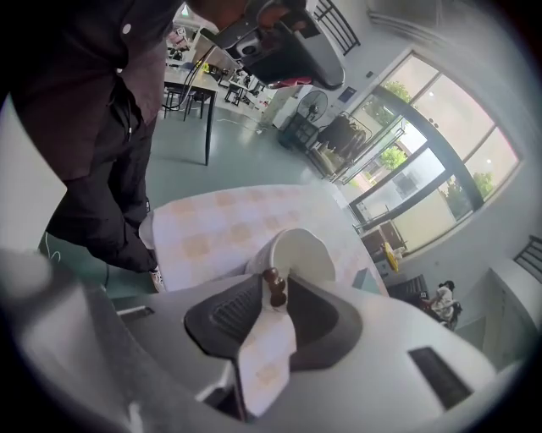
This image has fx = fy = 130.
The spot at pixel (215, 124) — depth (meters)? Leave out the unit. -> 2.09
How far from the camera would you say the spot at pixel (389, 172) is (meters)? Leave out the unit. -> 2.22
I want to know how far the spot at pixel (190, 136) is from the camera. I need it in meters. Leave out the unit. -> 1.56
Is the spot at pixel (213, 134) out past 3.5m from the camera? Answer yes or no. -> no
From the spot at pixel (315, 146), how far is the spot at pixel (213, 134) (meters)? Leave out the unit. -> 2.80
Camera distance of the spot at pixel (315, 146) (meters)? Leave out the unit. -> 3.42
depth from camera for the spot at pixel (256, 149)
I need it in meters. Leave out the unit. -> 2.22
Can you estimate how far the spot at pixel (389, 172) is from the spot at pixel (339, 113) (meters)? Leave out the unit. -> 1.91
